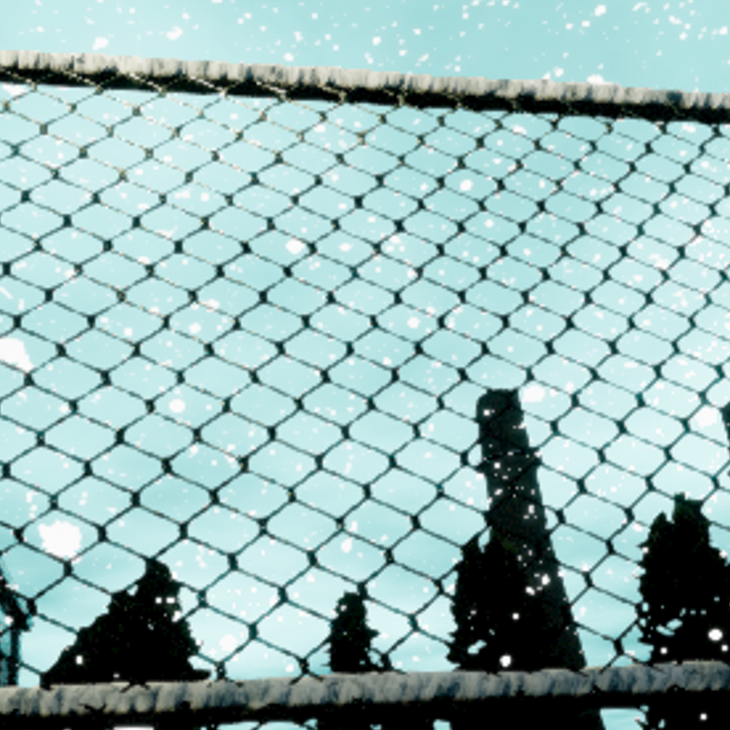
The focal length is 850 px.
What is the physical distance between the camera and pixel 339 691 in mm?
1485

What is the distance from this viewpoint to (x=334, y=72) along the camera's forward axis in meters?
2.35

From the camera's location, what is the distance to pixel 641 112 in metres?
2.54

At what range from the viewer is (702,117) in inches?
102

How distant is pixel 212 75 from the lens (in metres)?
2.29

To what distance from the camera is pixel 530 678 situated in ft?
5.16

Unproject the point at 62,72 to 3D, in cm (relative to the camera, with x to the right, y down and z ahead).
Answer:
(-77, -72, 219)

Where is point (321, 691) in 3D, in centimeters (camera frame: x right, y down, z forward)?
(-8, 60, 146)

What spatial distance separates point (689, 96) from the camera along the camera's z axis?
8.41 feet

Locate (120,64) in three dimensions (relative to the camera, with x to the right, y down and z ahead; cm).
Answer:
(-64, -75, 225)

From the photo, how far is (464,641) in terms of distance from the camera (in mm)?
33719

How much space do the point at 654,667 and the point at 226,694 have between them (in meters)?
0.84

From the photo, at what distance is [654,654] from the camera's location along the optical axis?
2961 centimetres
